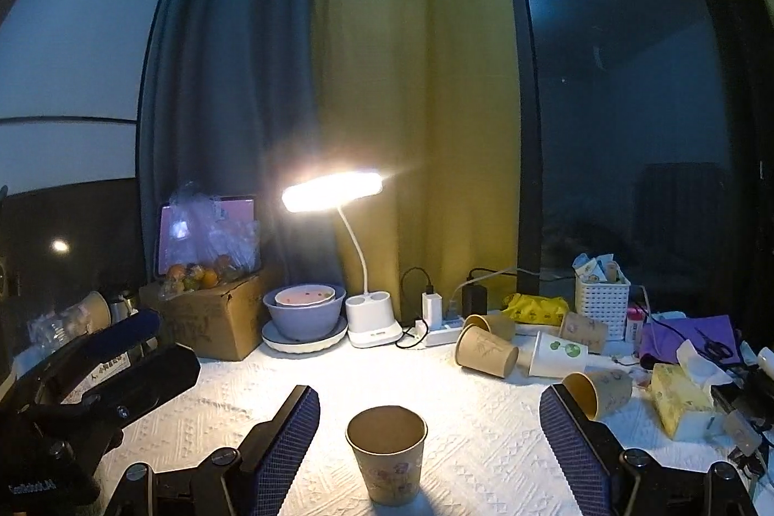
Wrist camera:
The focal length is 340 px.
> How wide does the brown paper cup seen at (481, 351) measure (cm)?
About 6.0 cm, judging by the image.
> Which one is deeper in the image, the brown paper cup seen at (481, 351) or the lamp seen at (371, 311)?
The lamp, it's more distant.
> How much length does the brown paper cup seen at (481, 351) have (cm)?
Estimated 9.5 cm.
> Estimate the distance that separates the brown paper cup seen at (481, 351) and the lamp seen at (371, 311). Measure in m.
approx 0.247 m
